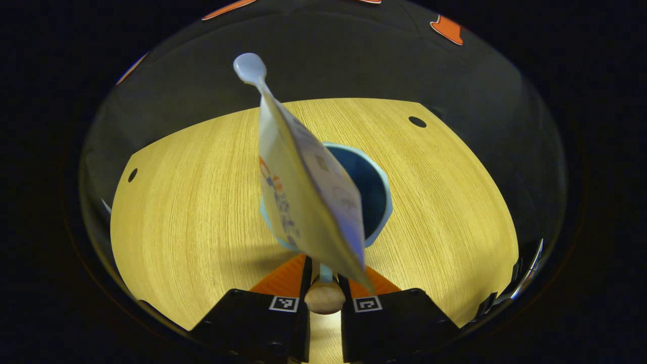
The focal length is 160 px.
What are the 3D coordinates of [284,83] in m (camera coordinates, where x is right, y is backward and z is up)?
(-0.098, -0.327, 0.300)

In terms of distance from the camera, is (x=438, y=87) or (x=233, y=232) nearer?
(x=233, y=232)

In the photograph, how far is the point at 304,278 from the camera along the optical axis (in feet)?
0.302

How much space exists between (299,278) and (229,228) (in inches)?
7.65

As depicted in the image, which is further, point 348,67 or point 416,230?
point 348,67

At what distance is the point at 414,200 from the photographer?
262 millimetres

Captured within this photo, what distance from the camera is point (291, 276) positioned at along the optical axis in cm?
9.4

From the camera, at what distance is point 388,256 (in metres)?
0.213

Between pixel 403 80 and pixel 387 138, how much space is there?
0.830 ft

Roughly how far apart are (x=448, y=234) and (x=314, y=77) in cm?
50.7

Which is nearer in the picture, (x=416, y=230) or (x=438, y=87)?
(x=416, y=230)

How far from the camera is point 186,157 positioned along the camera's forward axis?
0.301 metres

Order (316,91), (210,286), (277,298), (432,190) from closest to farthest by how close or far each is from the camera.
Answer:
(277,298) < (210,286) < (432,190) < (316,91)

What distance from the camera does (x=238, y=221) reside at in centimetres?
23.4

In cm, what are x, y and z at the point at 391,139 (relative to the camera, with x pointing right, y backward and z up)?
(16.1, -34.0, 12.7)

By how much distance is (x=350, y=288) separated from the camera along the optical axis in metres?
0.080

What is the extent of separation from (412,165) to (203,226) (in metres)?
0.434

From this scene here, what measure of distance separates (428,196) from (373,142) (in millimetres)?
173

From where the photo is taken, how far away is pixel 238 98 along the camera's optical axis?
33.0 centimetres

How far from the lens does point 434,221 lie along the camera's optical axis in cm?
24.1

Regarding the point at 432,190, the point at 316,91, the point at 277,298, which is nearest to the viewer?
the point at 277,298

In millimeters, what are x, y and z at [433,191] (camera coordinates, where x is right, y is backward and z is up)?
(225, -274, -10)

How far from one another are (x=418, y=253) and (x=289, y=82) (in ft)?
1.659
